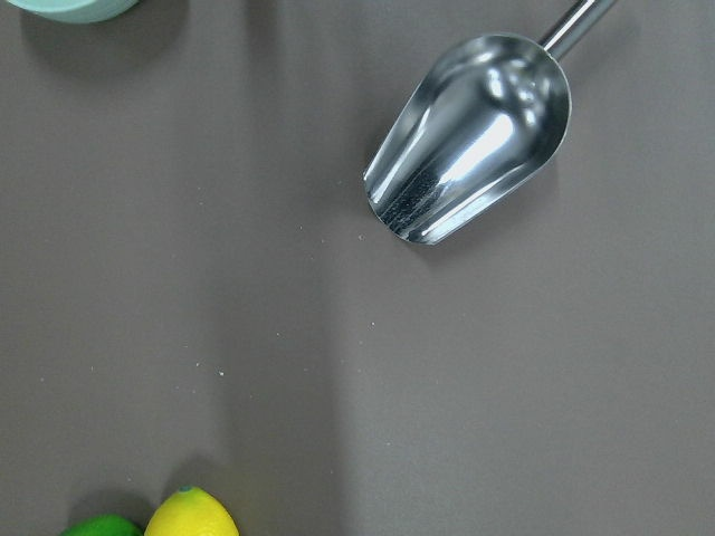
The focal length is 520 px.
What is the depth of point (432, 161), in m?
0.346
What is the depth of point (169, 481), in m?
0.382
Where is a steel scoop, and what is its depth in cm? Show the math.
Position in the image: (469, 139)
Edges: (435, 65), (553, 154)
Apparent size = √((553 − 435)² + (154 − 65)²) = 148 px
Real size ≈ 9.6 cm
Distance = focal length × real size / apparent size = 520 × 9.6 / 148 = 33.7 cm
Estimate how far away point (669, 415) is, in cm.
35.1
